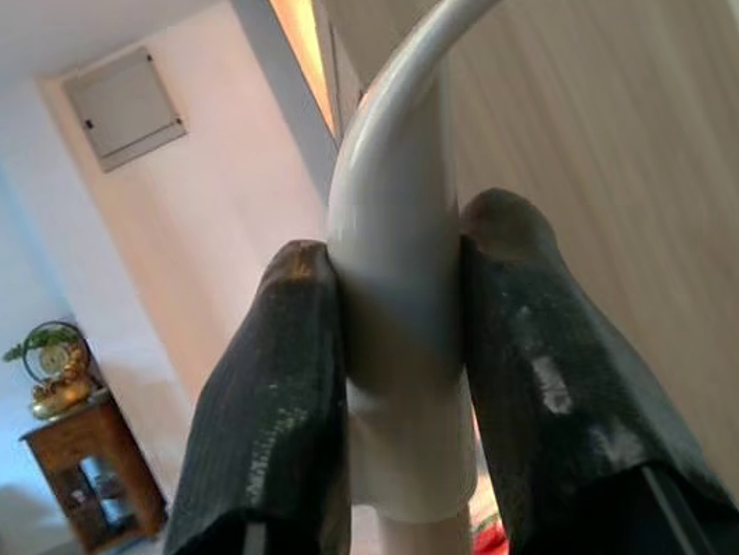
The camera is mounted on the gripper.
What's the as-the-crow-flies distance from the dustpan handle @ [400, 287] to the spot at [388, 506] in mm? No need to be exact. Straight line: 43 mm.
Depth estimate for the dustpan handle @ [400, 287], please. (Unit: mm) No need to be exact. Roughly 81 mm from the viewpoint.
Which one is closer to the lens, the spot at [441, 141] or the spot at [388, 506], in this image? Pretty sure it's the spot at [441, 141].
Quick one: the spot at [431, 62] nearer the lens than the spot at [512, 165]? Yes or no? yes
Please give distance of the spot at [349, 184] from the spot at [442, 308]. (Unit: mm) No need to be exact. Approximately 23 mm.
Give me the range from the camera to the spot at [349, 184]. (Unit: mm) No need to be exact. Looks like 78 mm.
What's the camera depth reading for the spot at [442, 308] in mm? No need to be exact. 84 mm.
